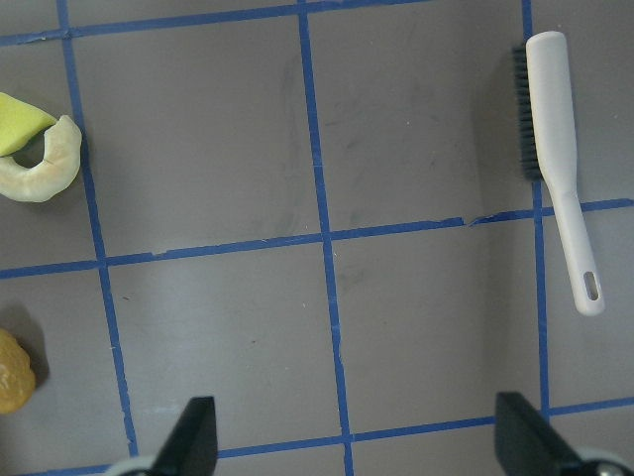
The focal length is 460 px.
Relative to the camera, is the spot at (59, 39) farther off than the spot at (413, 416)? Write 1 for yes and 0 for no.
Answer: 0
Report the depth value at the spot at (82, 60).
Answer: 46.7 cm
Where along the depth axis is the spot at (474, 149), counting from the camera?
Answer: 49.6 cm
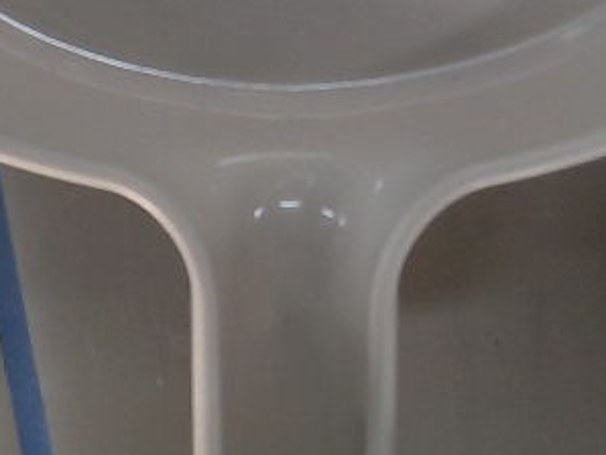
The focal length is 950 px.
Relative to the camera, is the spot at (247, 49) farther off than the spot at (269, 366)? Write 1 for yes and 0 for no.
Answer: 1
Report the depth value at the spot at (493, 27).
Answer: 19.2 cm
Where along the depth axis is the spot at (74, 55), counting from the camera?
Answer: 19.0 cm
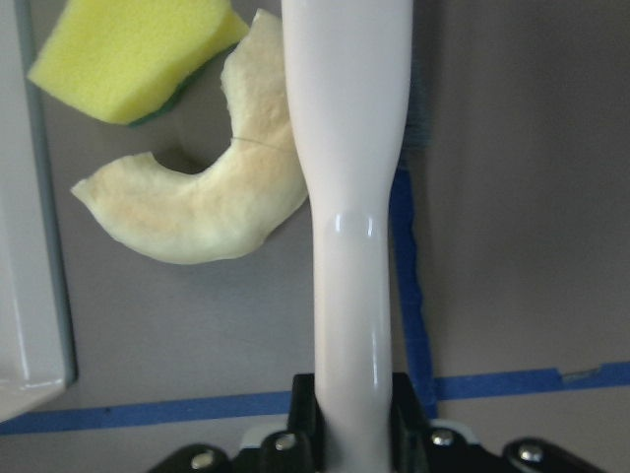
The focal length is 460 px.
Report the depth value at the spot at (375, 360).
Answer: 13.7 cm
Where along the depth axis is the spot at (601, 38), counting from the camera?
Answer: 17.2 cm
